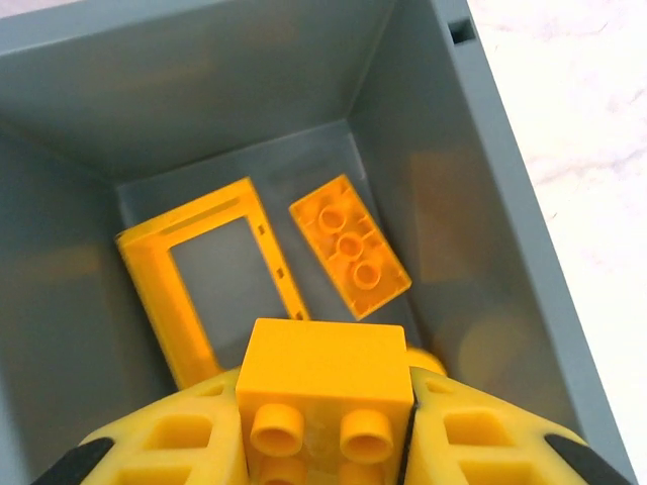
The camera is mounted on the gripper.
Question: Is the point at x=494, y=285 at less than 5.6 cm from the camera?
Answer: No.

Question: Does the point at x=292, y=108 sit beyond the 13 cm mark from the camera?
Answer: Yes.

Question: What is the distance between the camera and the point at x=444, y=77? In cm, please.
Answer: 11.6 cm.

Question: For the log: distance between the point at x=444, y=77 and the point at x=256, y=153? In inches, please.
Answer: 4.8 in.

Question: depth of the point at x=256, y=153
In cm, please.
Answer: 21.5 cm.

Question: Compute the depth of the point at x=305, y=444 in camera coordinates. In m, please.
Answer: 0.070 m.

